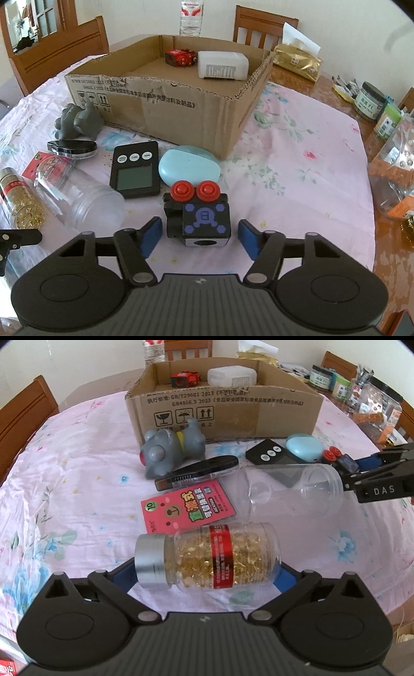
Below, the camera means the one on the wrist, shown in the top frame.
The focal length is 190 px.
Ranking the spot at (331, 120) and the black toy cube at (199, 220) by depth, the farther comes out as the spot at (331, 120).
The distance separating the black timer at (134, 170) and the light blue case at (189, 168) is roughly 5.7 cm.
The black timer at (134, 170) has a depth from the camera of 18.5 cm.
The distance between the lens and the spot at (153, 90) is 16.4 cm.
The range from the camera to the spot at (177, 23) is 105.3 cm.
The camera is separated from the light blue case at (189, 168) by 17.3 cm.
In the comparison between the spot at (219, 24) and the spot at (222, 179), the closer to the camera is the spot at (222, 179).
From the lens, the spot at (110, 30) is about 122.0 cm away.
